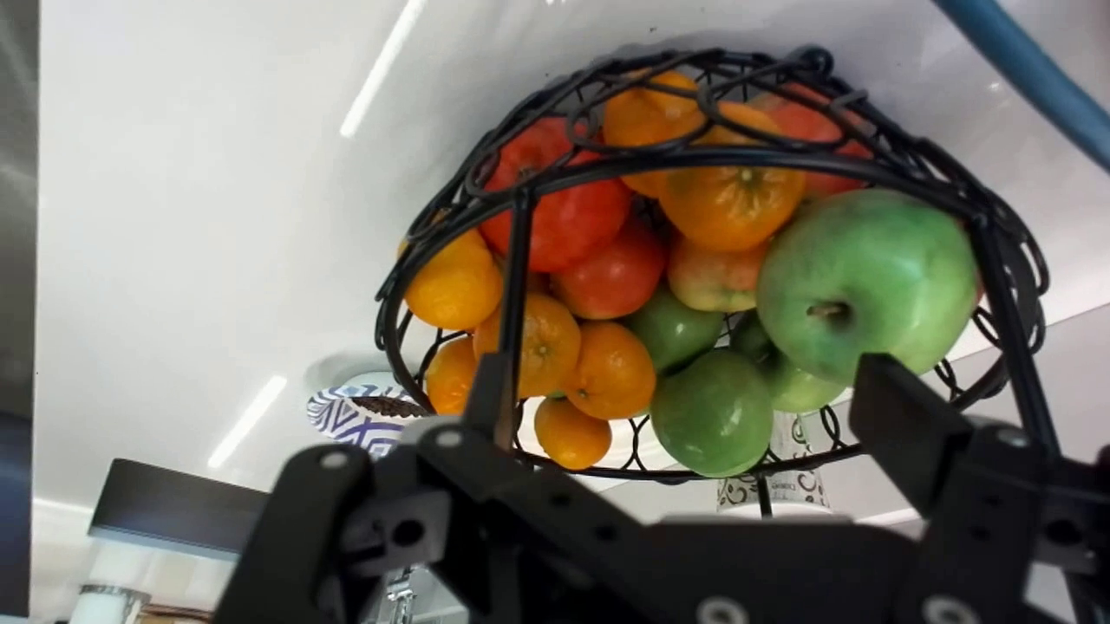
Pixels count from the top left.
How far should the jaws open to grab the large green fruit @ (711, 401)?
approximately 2.5 inches
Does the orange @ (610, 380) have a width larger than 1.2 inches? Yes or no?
yes
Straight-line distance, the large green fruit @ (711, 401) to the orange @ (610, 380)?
approximately 2.2 inches
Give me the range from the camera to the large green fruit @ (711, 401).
approximately 13.2 inches
